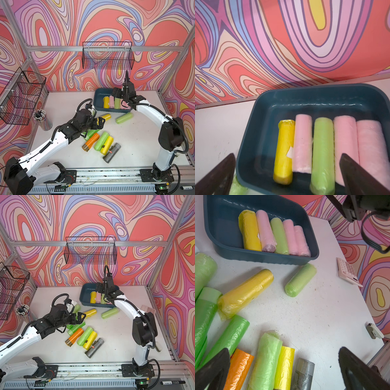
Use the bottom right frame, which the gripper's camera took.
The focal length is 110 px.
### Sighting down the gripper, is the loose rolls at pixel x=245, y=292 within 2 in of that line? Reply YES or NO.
NO

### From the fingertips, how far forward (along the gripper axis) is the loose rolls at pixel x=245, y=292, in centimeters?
about 17.1 cm

